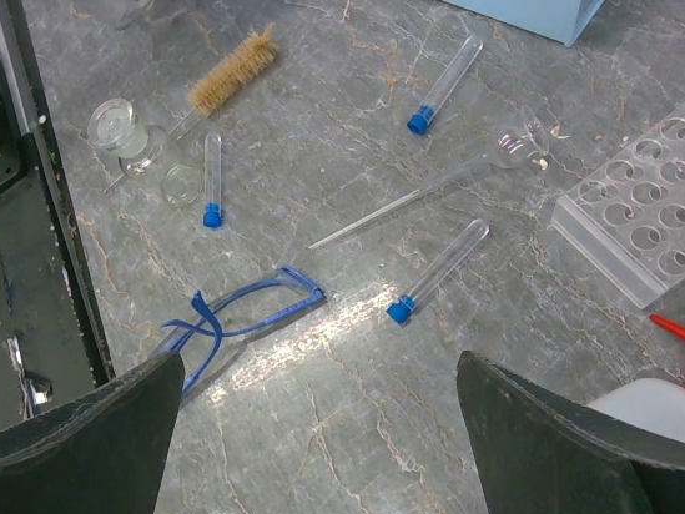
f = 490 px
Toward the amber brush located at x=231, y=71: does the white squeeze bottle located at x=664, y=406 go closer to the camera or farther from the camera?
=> farther
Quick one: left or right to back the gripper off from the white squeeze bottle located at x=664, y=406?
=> left
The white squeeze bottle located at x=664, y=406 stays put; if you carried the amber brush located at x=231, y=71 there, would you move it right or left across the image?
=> right
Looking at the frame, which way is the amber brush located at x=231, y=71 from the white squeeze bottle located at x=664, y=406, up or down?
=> up
